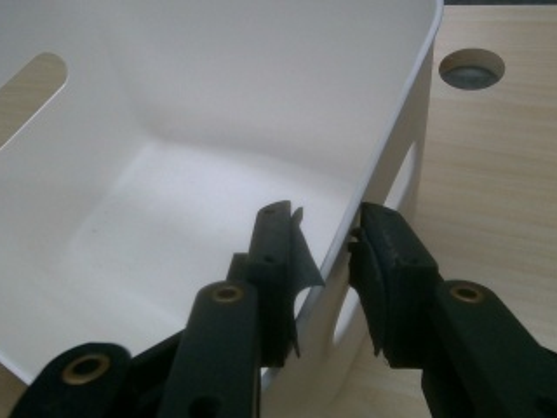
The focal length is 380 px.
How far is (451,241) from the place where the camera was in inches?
9.11

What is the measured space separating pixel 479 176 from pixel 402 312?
0.21m

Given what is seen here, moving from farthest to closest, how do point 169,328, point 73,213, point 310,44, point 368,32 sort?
point 73,213 > point 169,328 > point 310,44 > point 368,32

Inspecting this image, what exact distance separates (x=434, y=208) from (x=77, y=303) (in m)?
0.24

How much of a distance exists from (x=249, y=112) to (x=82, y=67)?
0.12 metres

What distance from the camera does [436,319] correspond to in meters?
0.07

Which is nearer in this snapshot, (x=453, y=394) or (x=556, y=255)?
(x=453, y=394)

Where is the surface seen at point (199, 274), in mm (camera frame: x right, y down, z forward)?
(-52, 43, 254)

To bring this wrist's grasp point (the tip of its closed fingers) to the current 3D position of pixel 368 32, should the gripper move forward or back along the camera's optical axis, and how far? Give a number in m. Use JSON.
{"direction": "forward", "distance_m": 0.081}

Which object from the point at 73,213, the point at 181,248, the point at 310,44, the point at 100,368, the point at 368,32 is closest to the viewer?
the point at 100,368

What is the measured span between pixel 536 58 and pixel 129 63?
0.31 meters

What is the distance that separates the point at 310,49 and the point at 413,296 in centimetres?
18.4

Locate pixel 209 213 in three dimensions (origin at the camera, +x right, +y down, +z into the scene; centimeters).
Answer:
(-4.9, 0.3, 27.6)

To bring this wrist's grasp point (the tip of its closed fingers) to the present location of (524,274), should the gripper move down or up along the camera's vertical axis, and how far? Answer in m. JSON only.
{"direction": "down", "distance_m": 0.031}

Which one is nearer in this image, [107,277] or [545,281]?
[545,281]

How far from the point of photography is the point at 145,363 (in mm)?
63

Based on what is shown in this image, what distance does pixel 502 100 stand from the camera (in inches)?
10.70

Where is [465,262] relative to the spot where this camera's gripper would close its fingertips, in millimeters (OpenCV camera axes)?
(100, 25, 111)

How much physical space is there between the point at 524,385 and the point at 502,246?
0.20 m

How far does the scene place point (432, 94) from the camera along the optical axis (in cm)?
29.0

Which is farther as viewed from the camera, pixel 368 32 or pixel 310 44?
pixel 310 44

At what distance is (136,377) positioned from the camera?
6.1 centimetres

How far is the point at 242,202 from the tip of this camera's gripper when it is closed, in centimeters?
16.7

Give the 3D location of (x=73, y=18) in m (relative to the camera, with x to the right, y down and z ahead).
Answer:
(-0.140, -0.131, 0.262)

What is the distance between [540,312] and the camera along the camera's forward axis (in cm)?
19.9

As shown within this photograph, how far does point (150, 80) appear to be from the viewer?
0.967ft

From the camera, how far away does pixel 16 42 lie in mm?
243
